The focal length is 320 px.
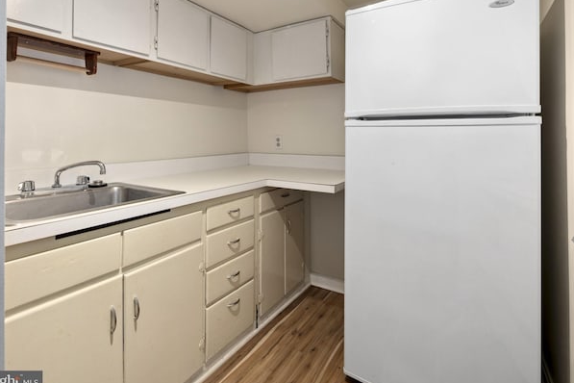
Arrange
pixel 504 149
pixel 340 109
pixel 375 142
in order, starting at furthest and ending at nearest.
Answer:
pixel 340 109, pixel 375 142, pixel 504 149

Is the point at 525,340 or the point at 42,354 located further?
the point at 525,340

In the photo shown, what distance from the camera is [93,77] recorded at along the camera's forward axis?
5.54 feet

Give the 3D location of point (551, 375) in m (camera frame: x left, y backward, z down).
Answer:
(-1.17, -1.45, 0.81)

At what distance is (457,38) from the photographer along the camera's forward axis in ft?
3.94

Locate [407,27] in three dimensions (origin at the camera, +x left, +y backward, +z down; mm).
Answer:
(-481, -1291, -658)

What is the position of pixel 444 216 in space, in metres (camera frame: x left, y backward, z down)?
(-0.62, -1.27, 0.10)

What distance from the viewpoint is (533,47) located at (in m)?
1.10

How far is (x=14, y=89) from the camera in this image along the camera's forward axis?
1393 mm

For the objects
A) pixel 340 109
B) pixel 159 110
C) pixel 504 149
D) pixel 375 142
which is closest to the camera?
pixel 504 149

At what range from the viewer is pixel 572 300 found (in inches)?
45.4

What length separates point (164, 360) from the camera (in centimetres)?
138

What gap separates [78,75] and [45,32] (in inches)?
14.3

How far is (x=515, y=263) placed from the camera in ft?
3.85

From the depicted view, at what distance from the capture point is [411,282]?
1360 millimetres

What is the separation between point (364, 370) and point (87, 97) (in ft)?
6.32

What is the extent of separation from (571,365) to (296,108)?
85.1 inches

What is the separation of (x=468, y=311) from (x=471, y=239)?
28 cm

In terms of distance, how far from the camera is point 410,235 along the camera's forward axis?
4.43 feet

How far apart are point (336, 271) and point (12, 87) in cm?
225

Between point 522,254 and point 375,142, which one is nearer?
point 522,254

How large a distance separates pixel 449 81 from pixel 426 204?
1.58 feet
